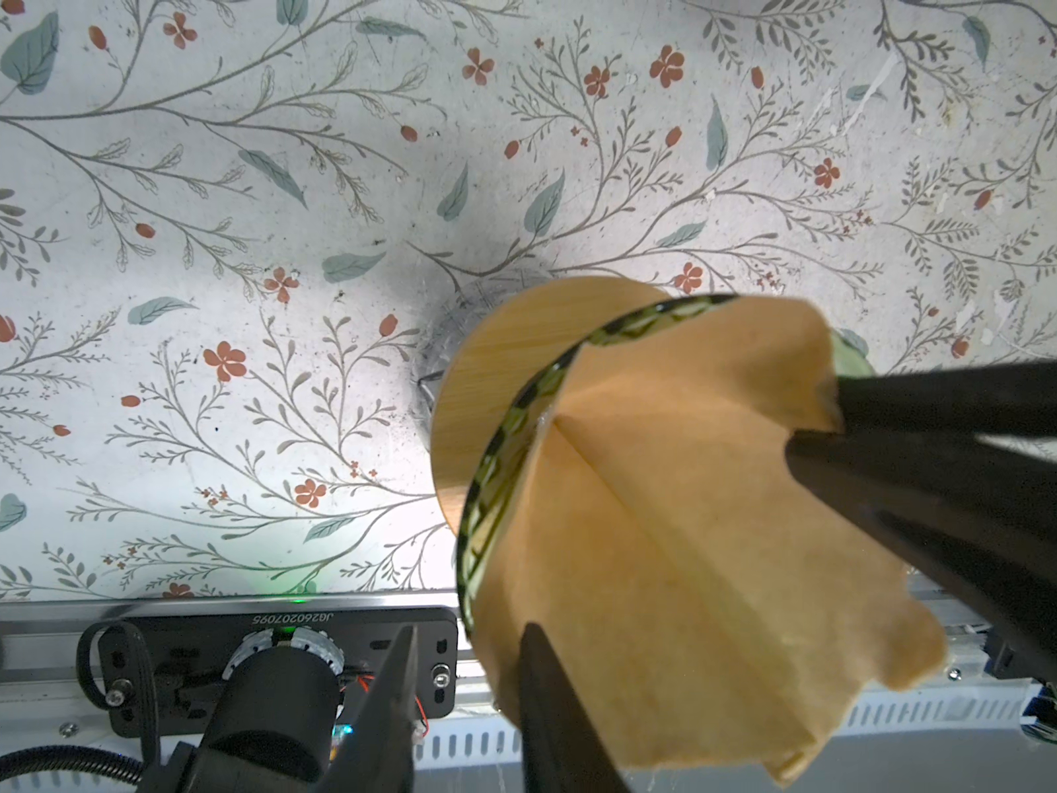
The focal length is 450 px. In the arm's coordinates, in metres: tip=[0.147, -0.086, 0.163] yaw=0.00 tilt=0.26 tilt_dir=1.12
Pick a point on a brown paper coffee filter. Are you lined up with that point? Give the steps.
Brown paper coffee filter: pixel (723, 609)
Going straight down, the gripper lands at: (462, 654)
Gap right in the picture ~ 0.068 m
Gap up in the picture ~ -0.004 m
Picture right, in the arm's axes = (cos(yaw), sin(yaw)) = (cos(0.00), sin(0.00)) = (1.000, 0.000)
Picture up, in the arm's axes = (-sin(yaw), cos(yaw)) = (0.000, 1.000)
Move = gap right * picture right + gap up * picture up = 0.068 * (1.000, 0.000) + (-0.004) * (0.000, 1.000) = (0.068, -0.004) m
Target = tip + move = (0.147, -0.086) + (0.068, -0.004) = (0.215, -0.090) m
Length of the move = sqrt(0.068**2 + (-0.004)**2) = 0.068 m
Lined up (within 0.02 m)? 0.068 >= 0.02, so no
